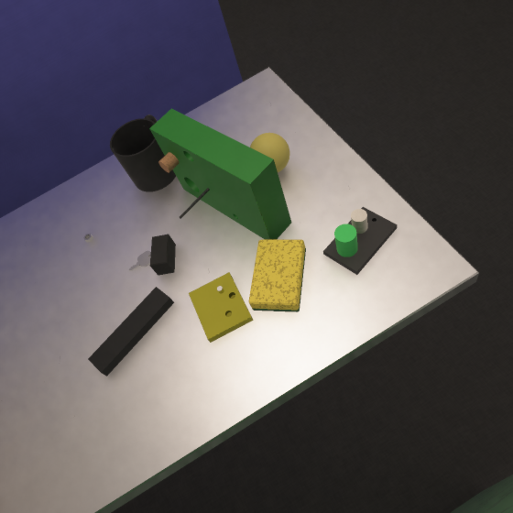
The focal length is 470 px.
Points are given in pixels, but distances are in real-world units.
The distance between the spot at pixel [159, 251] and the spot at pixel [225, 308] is 0.141 metres.
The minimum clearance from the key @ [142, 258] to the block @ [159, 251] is 0.008 metres.
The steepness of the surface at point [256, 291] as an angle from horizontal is 0°.
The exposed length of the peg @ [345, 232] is 0.039 metres.
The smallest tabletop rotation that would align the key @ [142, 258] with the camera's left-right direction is 34°.
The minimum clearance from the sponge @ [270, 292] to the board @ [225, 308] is 0.006 metres.
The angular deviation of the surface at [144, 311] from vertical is 90°.
